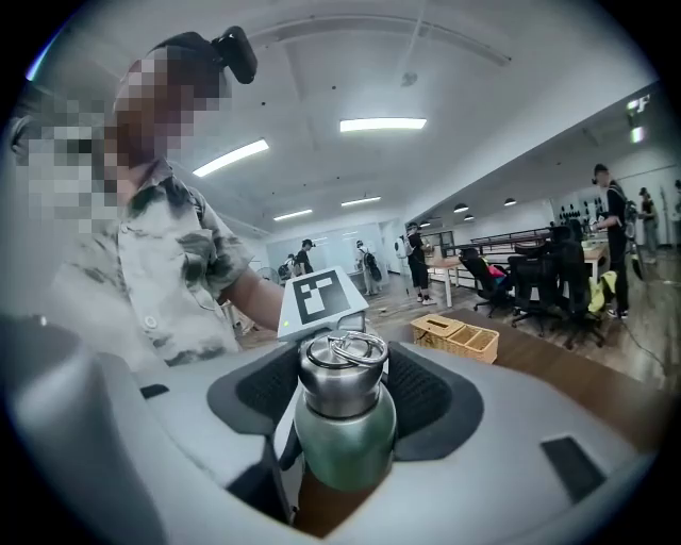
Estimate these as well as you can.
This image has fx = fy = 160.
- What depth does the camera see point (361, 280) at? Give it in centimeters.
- It's 547.8 centimeters away.
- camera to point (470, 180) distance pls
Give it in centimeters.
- About 250.1 centimeters from the camera.
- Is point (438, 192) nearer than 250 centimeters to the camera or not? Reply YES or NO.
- NO.
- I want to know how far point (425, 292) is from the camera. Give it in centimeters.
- Depth: 314.3 centimeters.
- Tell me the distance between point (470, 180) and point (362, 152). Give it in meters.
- Approximately 2.569 meters.
